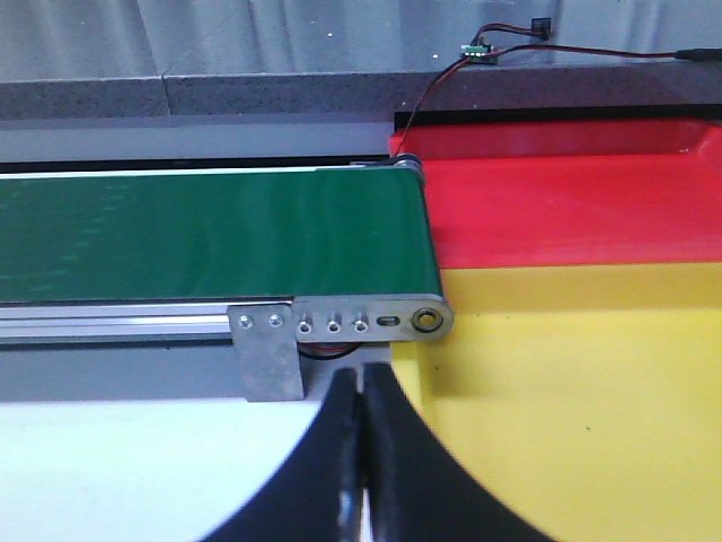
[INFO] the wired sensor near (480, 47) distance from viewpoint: 529 millimeters
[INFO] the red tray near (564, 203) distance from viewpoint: 486 millimeters
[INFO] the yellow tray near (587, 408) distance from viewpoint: 301 millimeters
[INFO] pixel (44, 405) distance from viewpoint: 320 millimeters
